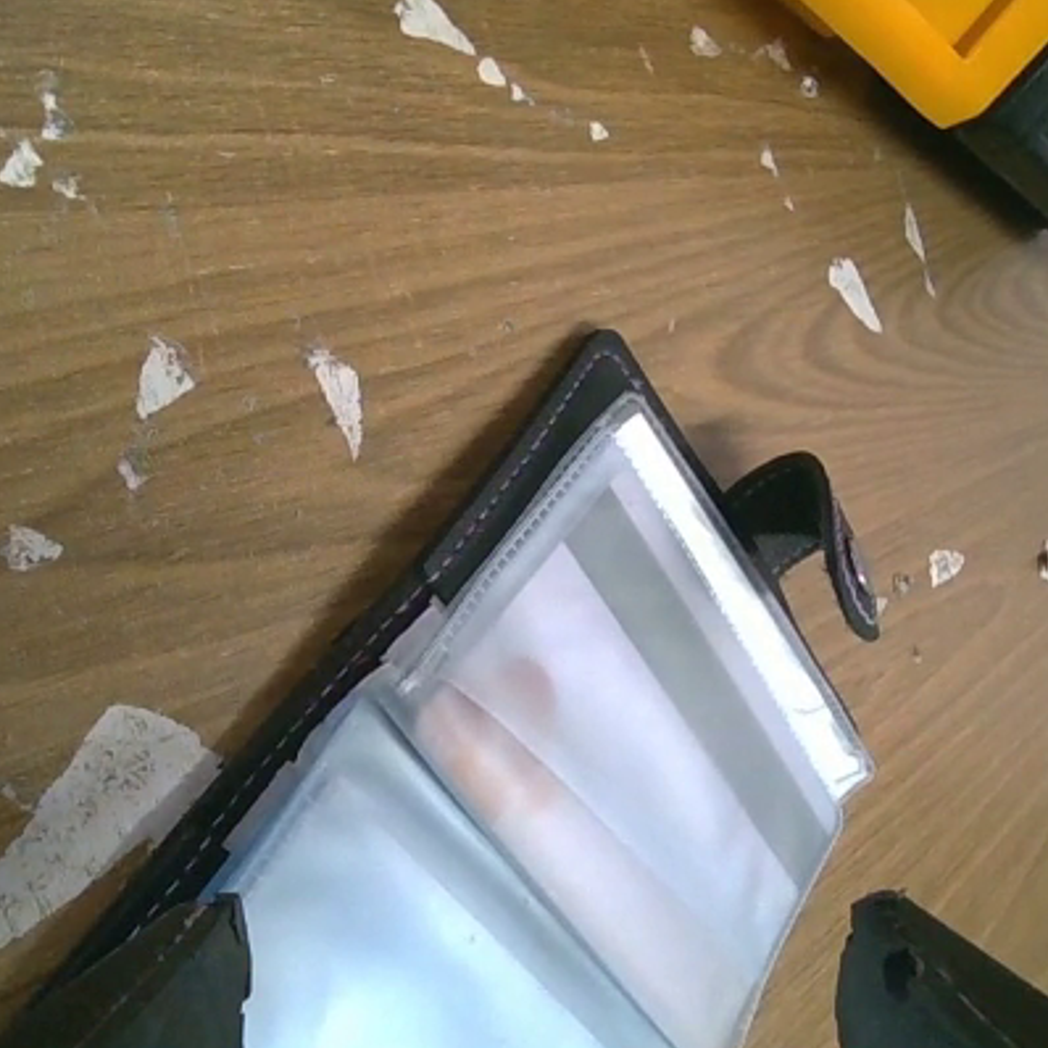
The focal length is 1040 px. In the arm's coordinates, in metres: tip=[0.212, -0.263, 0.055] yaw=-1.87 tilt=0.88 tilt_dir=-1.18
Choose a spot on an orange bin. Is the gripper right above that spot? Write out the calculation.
Orange bin: at (949, 22)
Where the gripper would land: (333, 902)
Error right in the image ≈ 0.108 m
Error up in the image ≈ 0.140 m
Image right, in the arm's axes = (cos(yaw), sin(yaw)) = (cos(-1.87), sin(-1.87)) = (-0.295, -0.956)
Image up, in the arm's axes = (-sin(yaw), cos(yaw)) = (0.956, -0.295)
Move = error right × image right + error up × image up = 0.108 × (-0.295, -0.956) + 0.140 × (0.956, -0.295) = (0.102, -0.145) m
Goal = tip + move = (0.212, -0.263) + (0.102, -0.145) = (0.314, -0.408) m
Length of the move = √(0.102² + (-0.145)²) = 0.177 m
Lined up (within 0.02 m)? 0.177 ≥ 0.02, so no
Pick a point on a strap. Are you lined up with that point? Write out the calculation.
Strap: at (786, 514)
Where the gripper would land: (333, 902)
Error right in the image ≈ 0.096 m
Error up in the image ≈ 0.054 m
Image right, in the arm's axes = (cos(yaw), sin(yaw)) = (cos(-1.87), sin(-1.87)) = (-0.295, -0.956)
Image up, in the arm's axes = (-sin(yaw), cos(yaw)) = (0.956, -0.295)
Move = error right × image right + error up × image up = 0.096 × (-0.295, -0.956) + 0.054 × (0.956, -0.295) = (0.023, -0.108) m
Goal = tip + move = (0.212, -0.263) + (0.023, -0.108) = (0.235, -0.371) m
Length of the move = √(0.023² + (-0.108)²) = 0.110 m
Lined up (within 0.02 m)? 0.110 ≥ 0.02, so no
